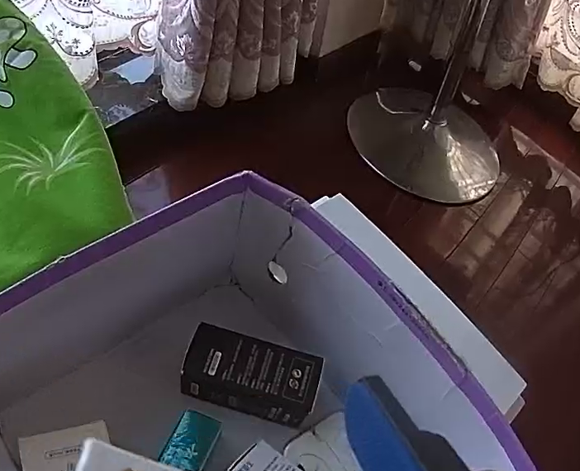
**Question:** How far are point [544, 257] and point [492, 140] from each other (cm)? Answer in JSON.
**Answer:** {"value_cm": 41.8}

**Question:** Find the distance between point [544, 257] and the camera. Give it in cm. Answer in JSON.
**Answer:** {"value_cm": 120.4}

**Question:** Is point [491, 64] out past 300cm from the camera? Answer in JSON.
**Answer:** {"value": false}

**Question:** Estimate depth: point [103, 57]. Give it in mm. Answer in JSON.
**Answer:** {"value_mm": 1057}

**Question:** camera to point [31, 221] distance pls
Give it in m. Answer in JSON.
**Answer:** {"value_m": 0.253}

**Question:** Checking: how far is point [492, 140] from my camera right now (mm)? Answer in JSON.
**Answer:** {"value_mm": 1453}

